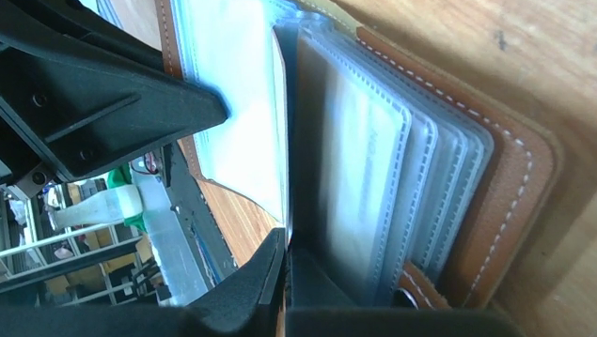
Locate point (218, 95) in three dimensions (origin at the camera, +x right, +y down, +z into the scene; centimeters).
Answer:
(-3.3, -3.0, 16.8)

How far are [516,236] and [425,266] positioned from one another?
0.067 feet

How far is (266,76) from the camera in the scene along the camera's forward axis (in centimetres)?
14.0

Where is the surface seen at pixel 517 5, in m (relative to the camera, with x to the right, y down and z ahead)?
(0.039, -0.029, 0.072)

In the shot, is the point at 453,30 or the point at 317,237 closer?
the point at 453,30

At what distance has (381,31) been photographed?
10.4cm

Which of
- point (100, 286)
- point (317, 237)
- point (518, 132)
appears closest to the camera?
point (518, 132)

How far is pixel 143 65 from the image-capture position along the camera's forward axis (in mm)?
173

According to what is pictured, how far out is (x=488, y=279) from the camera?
0.08 m

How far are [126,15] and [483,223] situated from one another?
44.2 centimetres

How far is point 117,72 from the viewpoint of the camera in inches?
6.46

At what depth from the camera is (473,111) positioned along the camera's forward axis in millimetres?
76

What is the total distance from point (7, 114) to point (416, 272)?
0.18m

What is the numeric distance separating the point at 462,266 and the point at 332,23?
0.234 feet

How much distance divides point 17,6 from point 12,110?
44 mm

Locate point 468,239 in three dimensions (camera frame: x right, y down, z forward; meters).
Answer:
(0.034, 0.014, 0.079)

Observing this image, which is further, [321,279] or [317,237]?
[317,237]

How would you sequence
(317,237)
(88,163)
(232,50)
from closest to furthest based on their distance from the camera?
(317,237)
(232,50)
(88,163)

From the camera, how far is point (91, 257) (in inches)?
170.31

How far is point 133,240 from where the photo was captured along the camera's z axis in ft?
14.59

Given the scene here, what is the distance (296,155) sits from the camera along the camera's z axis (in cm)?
12.2

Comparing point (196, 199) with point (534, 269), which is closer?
point (534, 269)
